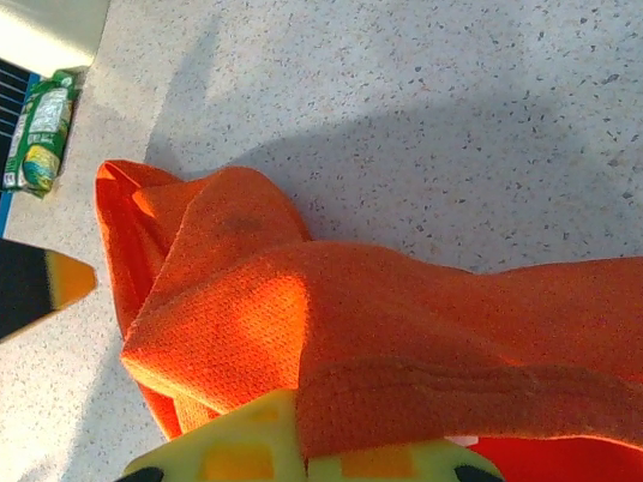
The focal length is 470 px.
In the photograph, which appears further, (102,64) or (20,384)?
(102,64)

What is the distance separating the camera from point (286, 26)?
0.383m

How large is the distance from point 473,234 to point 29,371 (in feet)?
1.651

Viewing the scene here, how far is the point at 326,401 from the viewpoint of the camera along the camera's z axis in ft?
0.256

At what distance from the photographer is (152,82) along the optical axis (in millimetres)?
483

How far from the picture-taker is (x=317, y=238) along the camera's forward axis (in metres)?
0.319

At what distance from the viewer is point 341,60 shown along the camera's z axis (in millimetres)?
341

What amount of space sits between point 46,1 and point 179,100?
23.9 centimetres

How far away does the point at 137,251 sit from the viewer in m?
0.381

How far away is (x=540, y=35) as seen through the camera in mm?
262

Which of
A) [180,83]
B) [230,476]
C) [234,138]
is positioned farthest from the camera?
[180,83]

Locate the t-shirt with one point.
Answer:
(395, 333)

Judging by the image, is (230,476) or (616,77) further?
(616,77)

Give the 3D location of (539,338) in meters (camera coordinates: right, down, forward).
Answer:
(0.086, 0.039, 0.188)

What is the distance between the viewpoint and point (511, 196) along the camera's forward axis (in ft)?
0.830

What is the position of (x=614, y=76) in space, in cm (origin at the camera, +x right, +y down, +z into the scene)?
(14.5, -8.2, 23.7)

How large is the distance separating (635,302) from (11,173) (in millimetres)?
676

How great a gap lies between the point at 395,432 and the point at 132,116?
49.9 cm
